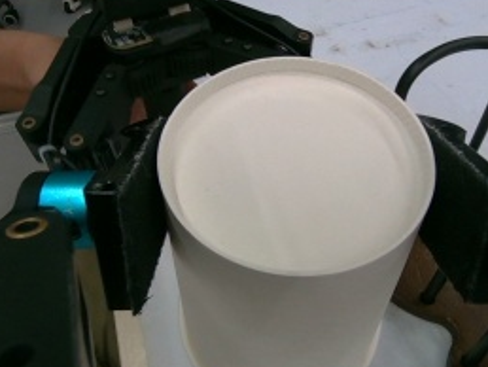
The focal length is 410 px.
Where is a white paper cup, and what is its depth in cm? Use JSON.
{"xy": [296, 156], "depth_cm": 8.8}
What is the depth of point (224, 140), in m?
0.090
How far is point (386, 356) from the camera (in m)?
0.226
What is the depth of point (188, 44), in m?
0.184
